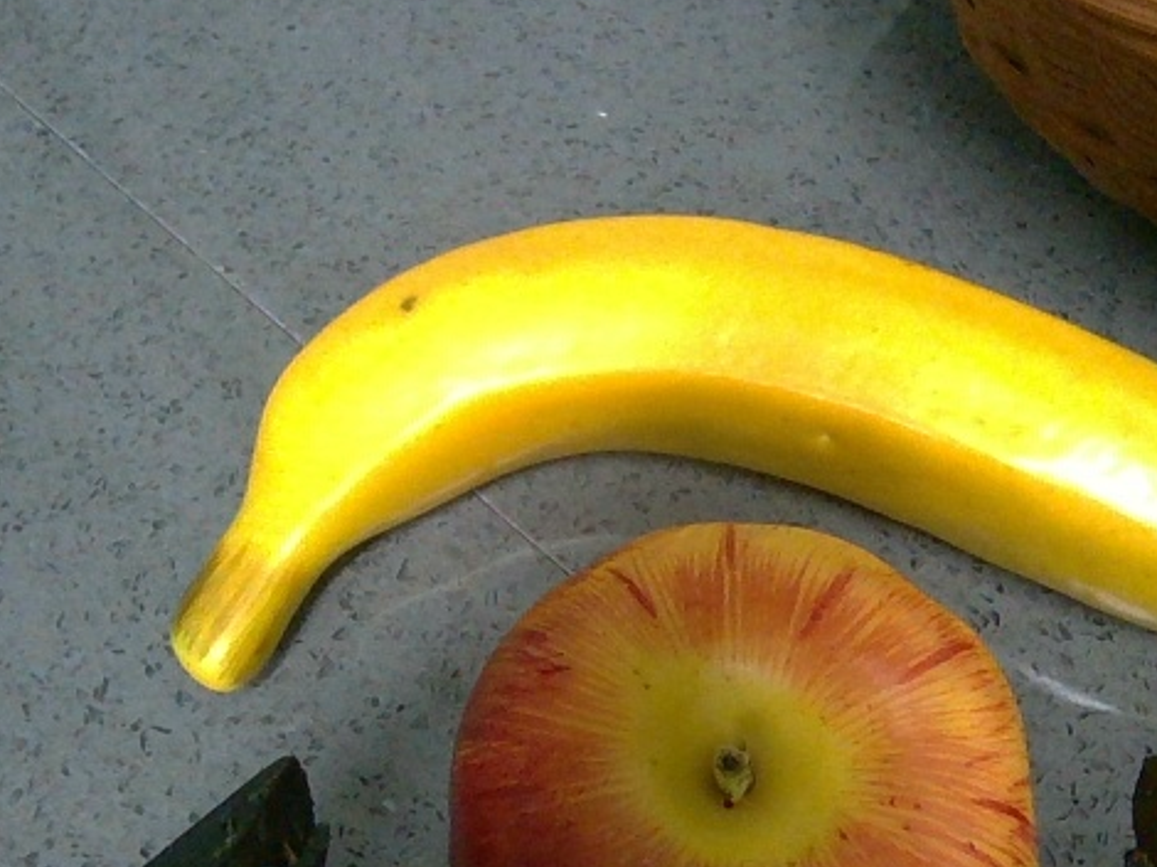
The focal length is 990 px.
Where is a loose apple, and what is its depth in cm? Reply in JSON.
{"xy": [739, 826], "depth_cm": 9.8}
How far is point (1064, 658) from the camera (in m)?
0.169
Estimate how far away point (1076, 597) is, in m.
0.162
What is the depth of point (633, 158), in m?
0.232
